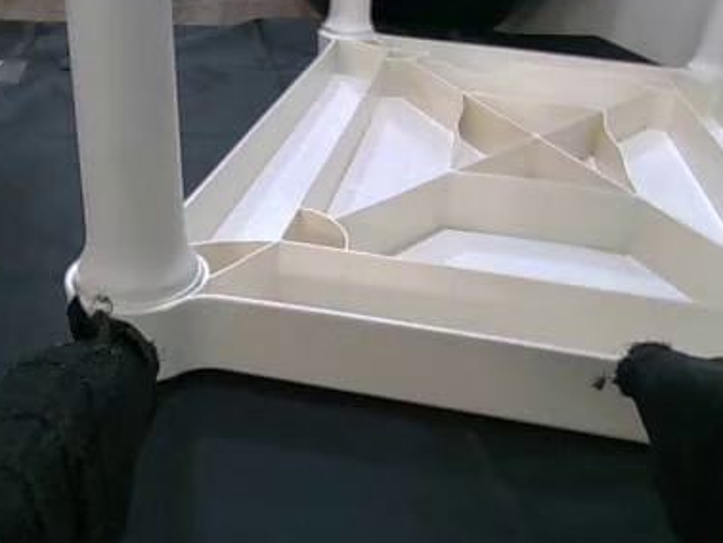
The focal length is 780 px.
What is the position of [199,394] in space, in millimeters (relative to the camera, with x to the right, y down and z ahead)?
(-57, 44, 276)

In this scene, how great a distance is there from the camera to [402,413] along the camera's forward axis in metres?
0.278

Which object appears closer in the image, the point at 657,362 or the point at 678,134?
the point at 657,362

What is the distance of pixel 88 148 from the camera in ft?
0.818

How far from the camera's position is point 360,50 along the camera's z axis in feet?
2.110

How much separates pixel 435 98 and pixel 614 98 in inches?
5.84

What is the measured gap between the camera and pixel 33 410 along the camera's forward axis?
7.6cm

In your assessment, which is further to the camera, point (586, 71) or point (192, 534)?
point (586, 71)

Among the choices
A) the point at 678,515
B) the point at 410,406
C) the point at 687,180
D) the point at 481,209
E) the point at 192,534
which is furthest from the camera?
the point at 687,180

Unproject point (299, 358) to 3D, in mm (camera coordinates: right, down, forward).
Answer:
(-22, 31, 277)

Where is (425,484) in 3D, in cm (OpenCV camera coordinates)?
(2.0, 6.8, 24.9)

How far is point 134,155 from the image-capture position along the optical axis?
25.0 centimetres

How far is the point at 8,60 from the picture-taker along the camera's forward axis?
65.8 cm

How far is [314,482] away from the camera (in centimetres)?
24.7

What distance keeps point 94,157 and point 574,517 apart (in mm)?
189

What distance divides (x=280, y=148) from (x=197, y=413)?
0.240 metres

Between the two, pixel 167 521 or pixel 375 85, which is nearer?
pixel 167 521

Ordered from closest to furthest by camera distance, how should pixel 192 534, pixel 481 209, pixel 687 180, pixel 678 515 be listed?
pixel 678 515
pixel 192 534
pixel 481 209
pixel 687 180

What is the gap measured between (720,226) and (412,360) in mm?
261

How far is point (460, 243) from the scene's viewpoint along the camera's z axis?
0.394 m

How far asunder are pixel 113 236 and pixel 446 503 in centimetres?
13.9

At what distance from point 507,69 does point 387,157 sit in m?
0.187

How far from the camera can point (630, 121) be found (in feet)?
1.939
